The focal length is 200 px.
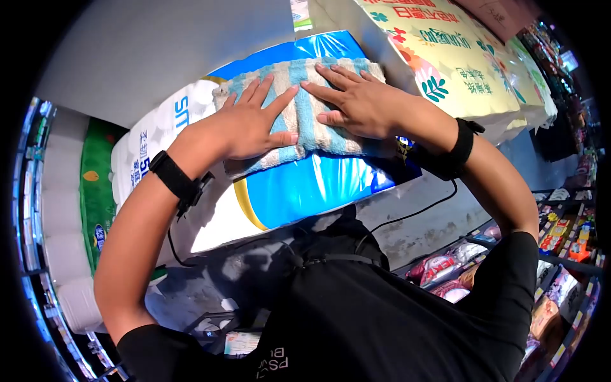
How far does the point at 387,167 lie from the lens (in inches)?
10.62

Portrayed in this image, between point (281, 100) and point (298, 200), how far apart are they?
0.490ft

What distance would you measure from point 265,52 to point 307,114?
183mm

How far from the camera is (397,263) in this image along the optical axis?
4.494 ft

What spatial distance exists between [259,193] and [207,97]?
0.688 ft

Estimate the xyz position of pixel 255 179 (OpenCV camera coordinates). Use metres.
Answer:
(-0.083, -0.036, 0.276)

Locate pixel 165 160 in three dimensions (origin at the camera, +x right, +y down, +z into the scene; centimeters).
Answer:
(-13.9, -4.3, 14.4)

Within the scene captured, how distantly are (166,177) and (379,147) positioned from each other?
25.9 cm

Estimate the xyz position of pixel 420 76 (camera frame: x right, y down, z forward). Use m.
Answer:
(0.154, -0.182, 0.202)

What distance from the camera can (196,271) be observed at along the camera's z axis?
4.856 feet

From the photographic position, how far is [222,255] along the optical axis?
4.683 feet

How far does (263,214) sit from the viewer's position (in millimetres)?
277

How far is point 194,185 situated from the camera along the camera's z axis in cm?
17.9

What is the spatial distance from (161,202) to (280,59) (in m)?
0.30

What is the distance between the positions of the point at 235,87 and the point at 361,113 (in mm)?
211

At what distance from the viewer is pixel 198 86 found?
0.913ft

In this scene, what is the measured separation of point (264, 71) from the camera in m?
0.27

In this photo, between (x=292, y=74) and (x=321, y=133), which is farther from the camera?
(x=292, y=74)

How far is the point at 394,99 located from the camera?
0.598ft
